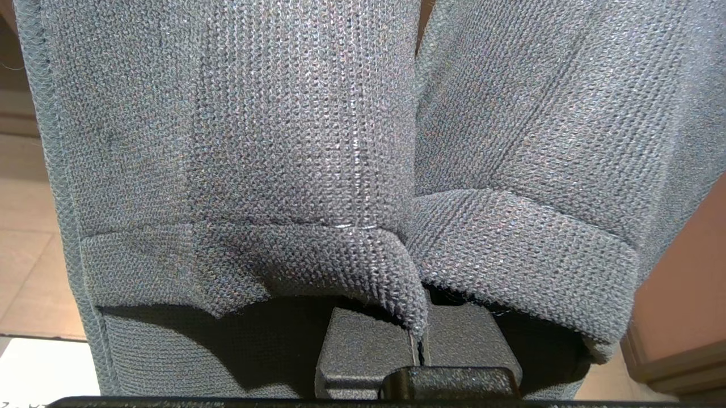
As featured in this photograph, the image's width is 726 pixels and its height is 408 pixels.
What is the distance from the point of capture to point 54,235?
0.75 meters

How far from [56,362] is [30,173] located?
2.108 feet

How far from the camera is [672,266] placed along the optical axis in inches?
25.40

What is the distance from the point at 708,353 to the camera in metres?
0.56

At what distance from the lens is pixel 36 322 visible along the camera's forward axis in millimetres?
651

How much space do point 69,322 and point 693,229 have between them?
3.624 ft

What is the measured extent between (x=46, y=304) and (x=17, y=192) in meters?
0.30

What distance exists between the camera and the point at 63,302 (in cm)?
67.3

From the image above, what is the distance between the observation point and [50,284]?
2.267 ft

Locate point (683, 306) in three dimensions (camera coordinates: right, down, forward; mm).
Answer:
(544, 177, 621)

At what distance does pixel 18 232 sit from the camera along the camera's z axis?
742 millimetres

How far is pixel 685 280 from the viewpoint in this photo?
620 mm

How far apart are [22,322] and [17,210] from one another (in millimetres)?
264

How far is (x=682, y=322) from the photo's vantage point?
61.9 centimetres

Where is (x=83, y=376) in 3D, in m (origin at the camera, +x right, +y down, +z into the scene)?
(-0.311, 0.191, 0.399)

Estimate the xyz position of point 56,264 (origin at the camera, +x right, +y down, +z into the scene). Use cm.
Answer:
(-61.0, 12.1, 71.5)
